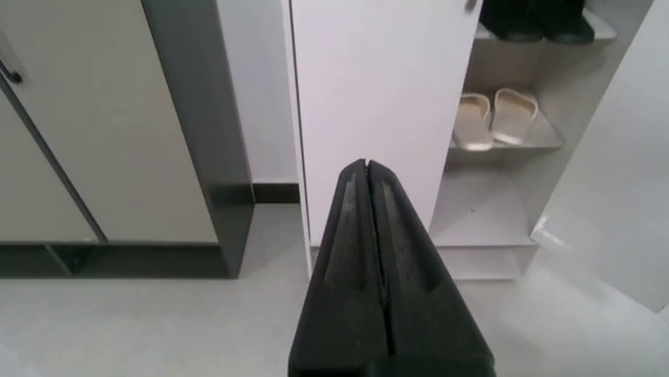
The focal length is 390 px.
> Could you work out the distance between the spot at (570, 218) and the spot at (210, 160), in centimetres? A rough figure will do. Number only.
67
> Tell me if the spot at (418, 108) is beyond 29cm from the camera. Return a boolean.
true
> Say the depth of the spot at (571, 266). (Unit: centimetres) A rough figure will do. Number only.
93
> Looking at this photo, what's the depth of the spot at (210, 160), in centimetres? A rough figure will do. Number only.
72
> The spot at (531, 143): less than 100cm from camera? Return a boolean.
true
